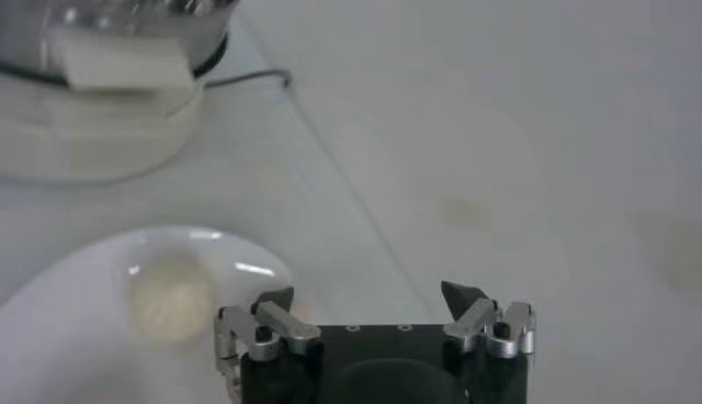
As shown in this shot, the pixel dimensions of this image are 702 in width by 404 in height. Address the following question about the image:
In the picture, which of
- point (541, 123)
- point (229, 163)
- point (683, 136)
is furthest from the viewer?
point (229, 163)

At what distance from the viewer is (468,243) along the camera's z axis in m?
0.485

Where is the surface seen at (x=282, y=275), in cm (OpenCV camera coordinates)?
(-8.9, 8.2, 44.8)

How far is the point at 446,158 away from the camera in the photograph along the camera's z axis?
0.473 metres

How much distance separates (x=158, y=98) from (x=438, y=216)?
0.362 m

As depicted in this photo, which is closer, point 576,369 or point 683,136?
point 683,136

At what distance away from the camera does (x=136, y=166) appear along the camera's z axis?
1.261 ft

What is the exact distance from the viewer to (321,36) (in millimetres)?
551

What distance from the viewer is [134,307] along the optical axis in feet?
1.137

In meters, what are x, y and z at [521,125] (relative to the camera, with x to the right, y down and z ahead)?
(0.189, -0.094, 0.406)

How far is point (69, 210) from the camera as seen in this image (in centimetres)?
37.2

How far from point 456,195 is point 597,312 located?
0.680 ft

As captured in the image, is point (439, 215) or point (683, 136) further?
point (439, 215)

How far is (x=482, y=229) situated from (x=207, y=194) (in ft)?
1.180

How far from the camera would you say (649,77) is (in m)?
0.327

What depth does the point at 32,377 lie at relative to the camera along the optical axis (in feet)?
0.924

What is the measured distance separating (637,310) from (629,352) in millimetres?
54

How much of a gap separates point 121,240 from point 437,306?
42.0 centimetres

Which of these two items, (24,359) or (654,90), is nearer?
(24,359)

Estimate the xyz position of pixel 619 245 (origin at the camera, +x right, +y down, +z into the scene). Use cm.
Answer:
(27.9, 3.8, 37.6)

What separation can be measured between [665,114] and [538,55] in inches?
5.06

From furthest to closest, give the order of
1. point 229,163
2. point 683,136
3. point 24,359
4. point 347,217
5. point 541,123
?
point 347,217 > point 229,163 > point 541,123 > point 683,136 > point 24,359

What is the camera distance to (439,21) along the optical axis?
43.4cm
